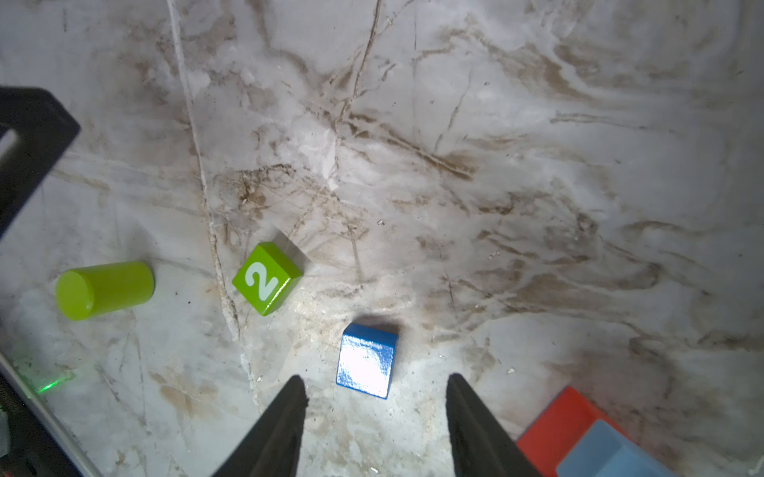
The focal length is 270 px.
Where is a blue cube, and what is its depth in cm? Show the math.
Pixel: (367, 350)
Edge pixels: (339, 355), (392, 365)
Size in the image = sqrt((392 - 339)**2 + (365 - 355)**2) = 54 px
Physical size ~ 3.0 cm
Depth = focal length * physical size / size in the image = 270 * 3.0 / 54 = 15.0 cm
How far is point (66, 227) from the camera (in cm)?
21.1
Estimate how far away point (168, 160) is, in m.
0.188
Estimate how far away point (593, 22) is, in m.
0.131
